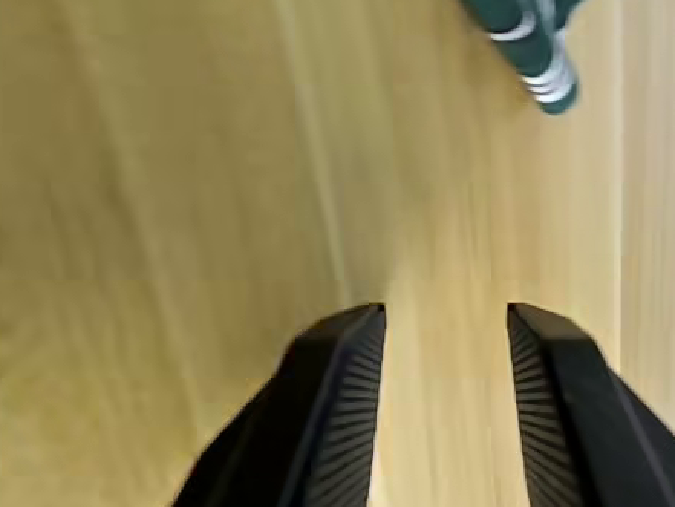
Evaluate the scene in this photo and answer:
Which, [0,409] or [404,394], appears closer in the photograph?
[0,409]

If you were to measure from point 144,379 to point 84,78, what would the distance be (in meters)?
0.047

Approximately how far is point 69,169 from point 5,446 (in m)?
0.041

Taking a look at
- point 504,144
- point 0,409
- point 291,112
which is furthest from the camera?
point 504,144

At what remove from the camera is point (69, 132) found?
7.2cm

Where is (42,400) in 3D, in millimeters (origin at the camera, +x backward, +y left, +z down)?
(-74, 43, 22)

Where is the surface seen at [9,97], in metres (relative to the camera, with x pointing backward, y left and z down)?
(-0.068, 0.042, -0.020)

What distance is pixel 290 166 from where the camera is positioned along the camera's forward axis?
0.313ft

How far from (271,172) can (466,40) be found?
71 millimetres

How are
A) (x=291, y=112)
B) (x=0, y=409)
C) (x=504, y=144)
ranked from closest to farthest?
(x=0, y=409)
(x=291, y=112)
(x=504, y=144)

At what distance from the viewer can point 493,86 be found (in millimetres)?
137

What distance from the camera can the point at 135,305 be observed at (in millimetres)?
79

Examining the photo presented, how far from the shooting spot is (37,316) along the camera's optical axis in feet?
0.235

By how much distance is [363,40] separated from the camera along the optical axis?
103 mm

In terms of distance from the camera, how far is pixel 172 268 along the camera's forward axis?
0.081 m

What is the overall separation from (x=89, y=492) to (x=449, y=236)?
0.096 m

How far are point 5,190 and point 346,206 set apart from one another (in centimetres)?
5.8

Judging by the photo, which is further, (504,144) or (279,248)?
(504,144)

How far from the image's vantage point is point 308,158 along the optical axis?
0.322 ft

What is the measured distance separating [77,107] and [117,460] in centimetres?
5.5

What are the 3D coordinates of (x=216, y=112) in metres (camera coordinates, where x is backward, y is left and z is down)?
(-0.086, 0.021, -0.024)

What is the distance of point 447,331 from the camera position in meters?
0.131
